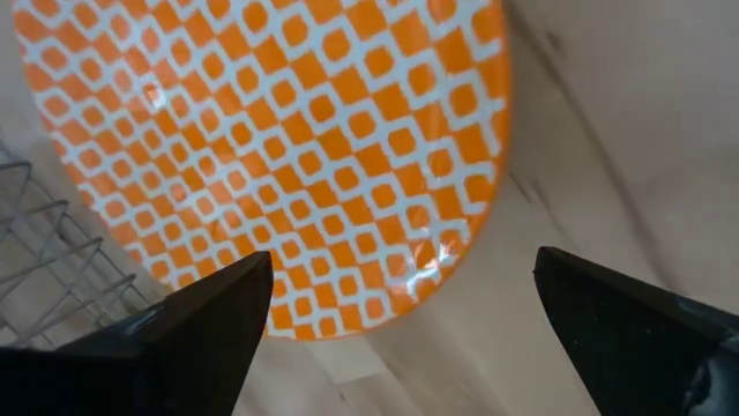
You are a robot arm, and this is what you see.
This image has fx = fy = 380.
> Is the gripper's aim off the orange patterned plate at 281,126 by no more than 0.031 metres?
No.
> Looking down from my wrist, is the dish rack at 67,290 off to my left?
Yes.
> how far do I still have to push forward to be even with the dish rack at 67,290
15.1 centimetres or so.
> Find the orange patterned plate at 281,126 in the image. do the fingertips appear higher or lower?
The fingertips are lower in the image.
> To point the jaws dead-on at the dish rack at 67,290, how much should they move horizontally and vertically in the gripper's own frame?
The gripper should go 24.6 centimetres to the left and 10.4 centimetres down.
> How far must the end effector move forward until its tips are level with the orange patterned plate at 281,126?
6.2 centimetres or so.
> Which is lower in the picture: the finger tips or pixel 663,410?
Pixel 663,410 is lower in the picture.
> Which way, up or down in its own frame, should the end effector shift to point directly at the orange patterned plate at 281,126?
Go up.
